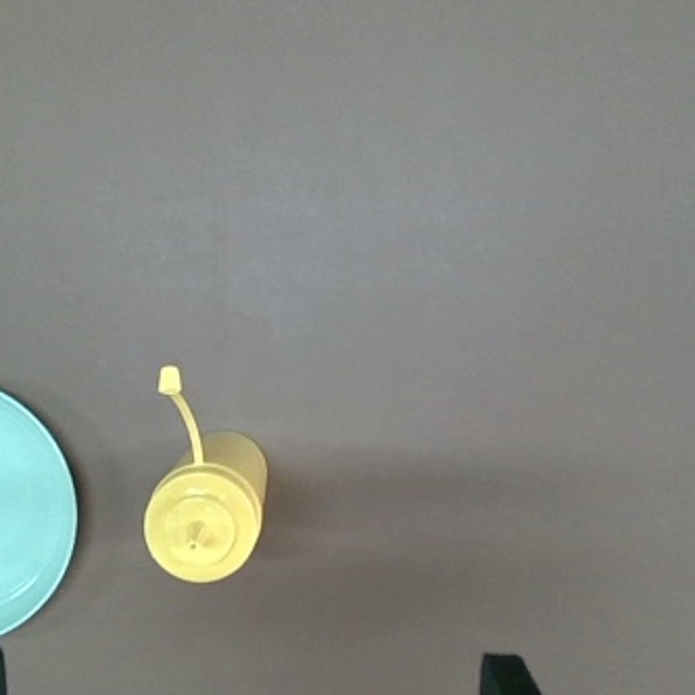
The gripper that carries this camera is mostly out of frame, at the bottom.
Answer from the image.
Q: Which direction and how far sideways to align the fingertips with the yellow plastic squeeze bottle in cm? Round it. Use a full sentence.
A: Measured sideways from the fingers, the position of the yellow plastic squeeze bottle is 4 cm left.
Q: Along the approach axis only, how far from the fingertips to the yellow plastic squeeze bottle in cm? Round it. Use a full sentence.
A: For the fingertips to be even with the yellow plastic squeeze bottle, the arm must advance 26 cm.
